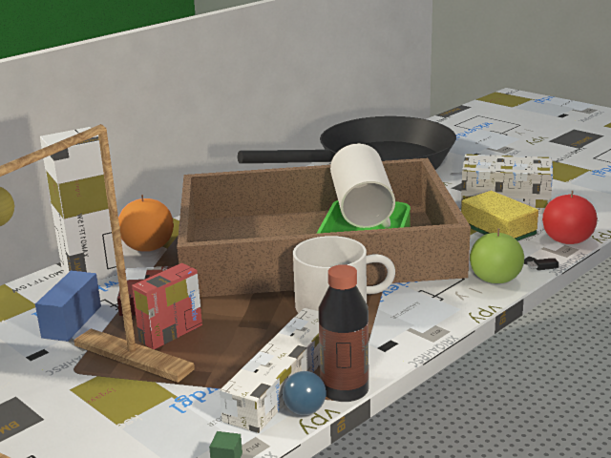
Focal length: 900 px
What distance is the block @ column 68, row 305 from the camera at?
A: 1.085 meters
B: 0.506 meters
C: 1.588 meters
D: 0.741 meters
A
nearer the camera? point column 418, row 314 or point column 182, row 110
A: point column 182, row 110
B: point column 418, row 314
B
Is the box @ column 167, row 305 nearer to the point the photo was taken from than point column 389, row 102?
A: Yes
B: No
A
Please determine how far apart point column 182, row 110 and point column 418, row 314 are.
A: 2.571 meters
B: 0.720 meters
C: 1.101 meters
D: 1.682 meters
B
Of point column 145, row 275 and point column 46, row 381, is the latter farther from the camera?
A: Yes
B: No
B
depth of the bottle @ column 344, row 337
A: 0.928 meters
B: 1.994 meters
A
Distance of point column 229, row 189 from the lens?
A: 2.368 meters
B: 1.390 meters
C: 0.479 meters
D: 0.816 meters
B
